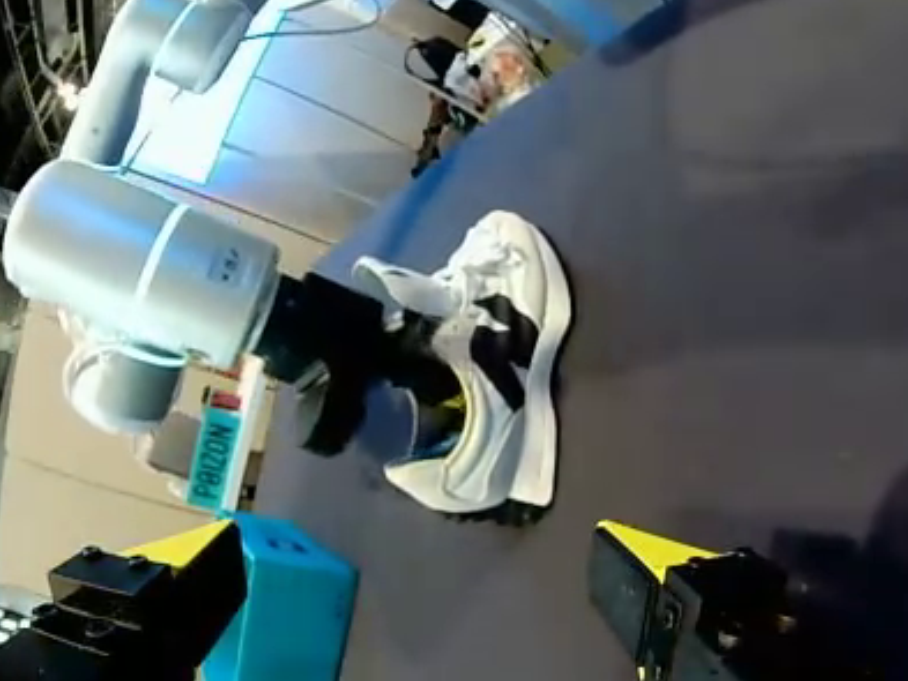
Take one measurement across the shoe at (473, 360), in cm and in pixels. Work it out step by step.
Real size: about 20.8 cm
Opposite edges: (457, 253), (496, 506)
Apparent size = sqrt((496 - 457)^2 + (506 - 253)^2) = 256 px
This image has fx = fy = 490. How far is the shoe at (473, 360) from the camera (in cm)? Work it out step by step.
Distance = focal length * real size / apparent size = 490 * 20.8 / 256 = 39.8 cm
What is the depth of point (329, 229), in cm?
255.8
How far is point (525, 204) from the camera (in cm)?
51.7
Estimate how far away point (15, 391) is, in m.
1.834
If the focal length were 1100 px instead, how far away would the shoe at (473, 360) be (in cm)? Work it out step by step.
Distance = focal length * real size / apparent size = 1100 * 20.8 / 256 = 89.4 cm
